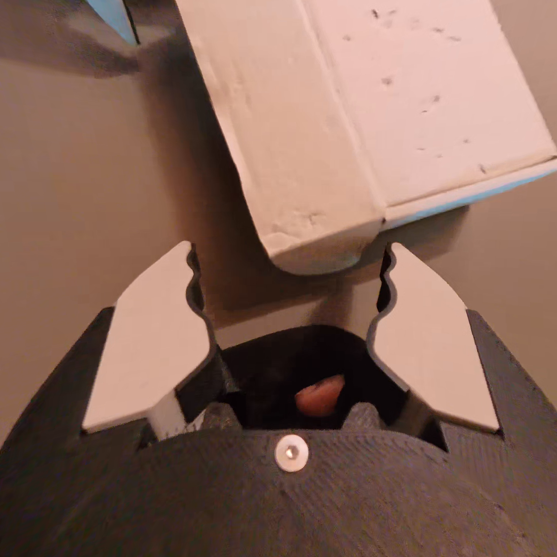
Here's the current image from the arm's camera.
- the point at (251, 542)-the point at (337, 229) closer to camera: the point at (251, 542)
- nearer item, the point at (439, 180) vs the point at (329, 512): the point at (329, 512)
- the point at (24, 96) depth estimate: 14.4cm
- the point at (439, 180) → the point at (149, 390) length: 12.9cm
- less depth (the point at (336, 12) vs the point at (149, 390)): the point at (149, 390)
